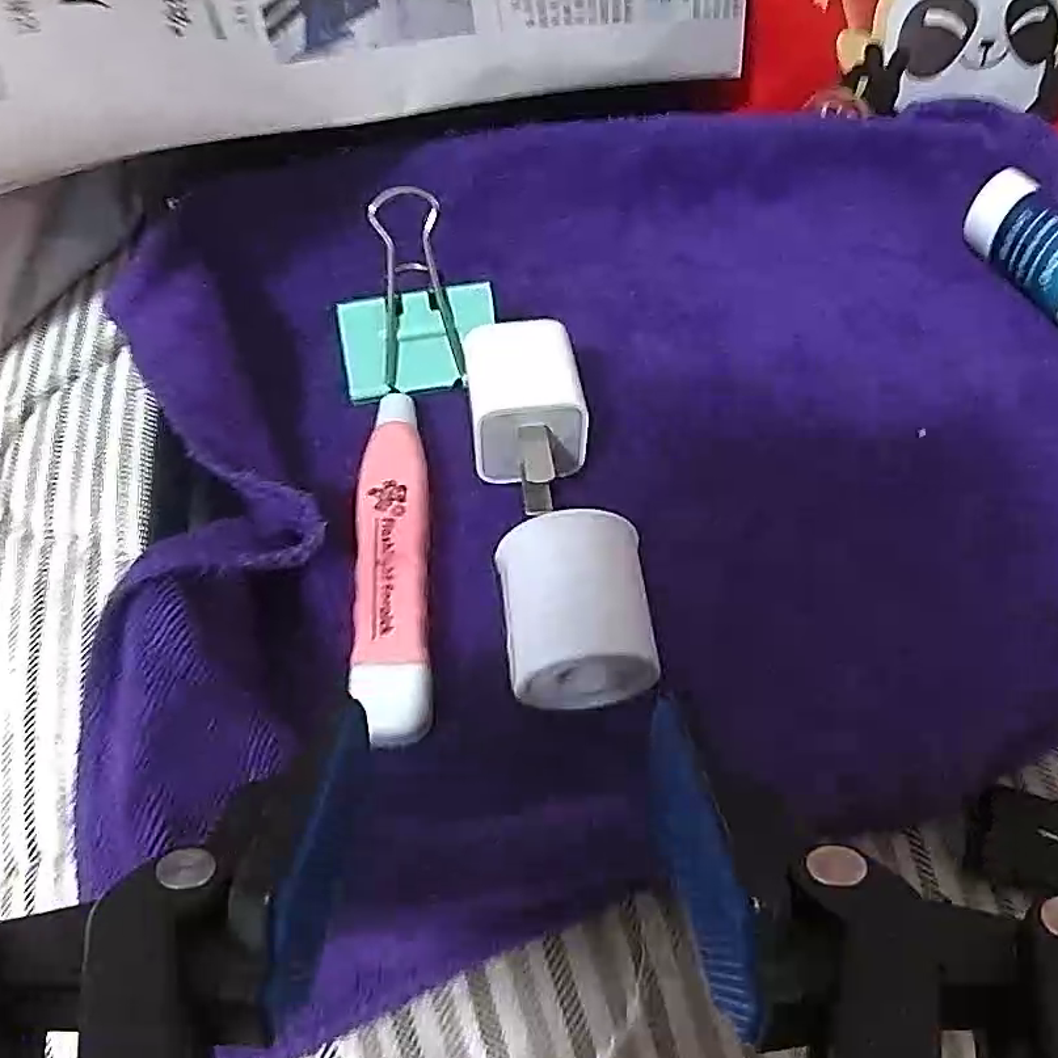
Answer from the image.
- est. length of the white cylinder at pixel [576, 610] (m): 0.039
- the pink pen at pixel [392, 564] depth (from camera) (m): 0.171
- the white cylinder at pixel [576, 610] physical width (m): 0.027
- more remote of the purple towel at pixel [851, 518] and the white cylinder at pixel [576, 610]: purple towel
